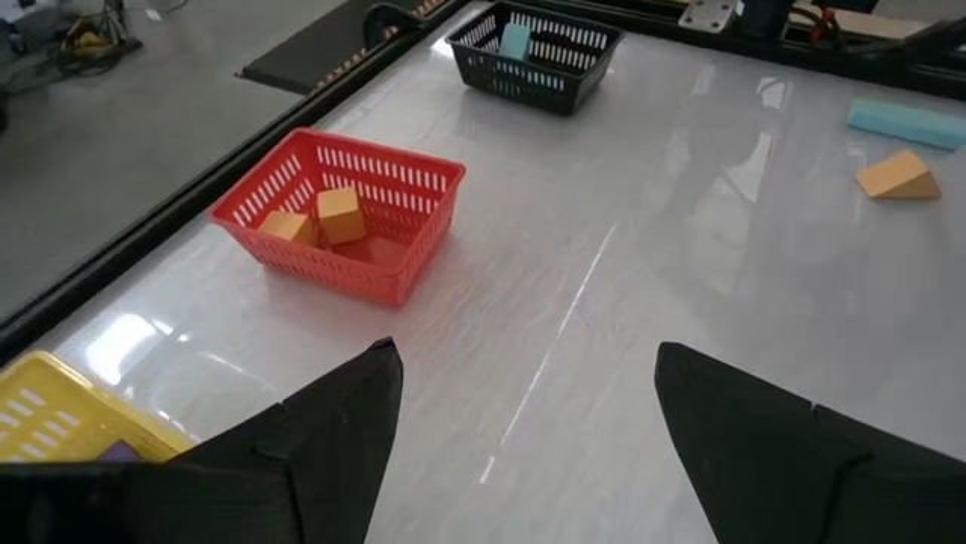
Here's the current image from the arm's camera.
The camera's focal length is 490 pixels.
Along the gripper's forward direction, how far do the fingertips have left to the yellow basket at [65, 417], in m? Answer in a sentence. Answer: Projected onto the approach axis, the distance from the fingertips to the yellow basket at [65, 417] comes to 0.134m.
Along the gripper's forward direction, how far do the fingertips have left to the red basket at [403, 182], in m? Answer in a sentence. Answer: Projected onto the approach axis, the distance from the fingertips to the red basket at [403, 182] comes to 0.284m.
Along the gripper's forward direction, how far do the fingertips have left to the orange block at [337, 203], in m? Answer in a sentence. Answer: Projected onto the approach axis, the distance from the fingertips to the orange block at [337, 203] comes to 0.272m.
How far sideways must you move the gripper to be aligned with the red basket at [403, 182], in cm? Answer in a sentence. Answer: The TCP must translate sideways to align with the red basket at [403, 182], by 7.6cm to the left.
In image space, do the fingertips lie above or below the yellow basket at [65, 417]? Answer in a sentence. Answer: In the image, the fingertips are above the yellow basket at [65, 417].
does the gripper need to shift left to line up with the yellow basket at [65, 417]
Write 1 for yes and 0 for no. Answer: 1
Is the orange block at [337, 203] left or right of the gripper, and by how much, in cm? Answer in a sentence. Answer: With respect to the gripper tips, the lateral displacement of the orange block at [337, 203] is 12.6cm to the left.
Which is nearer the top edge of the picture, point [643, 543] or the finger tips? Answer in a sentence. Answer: The finger tips are nearer the top of the picture than point [643, 543].
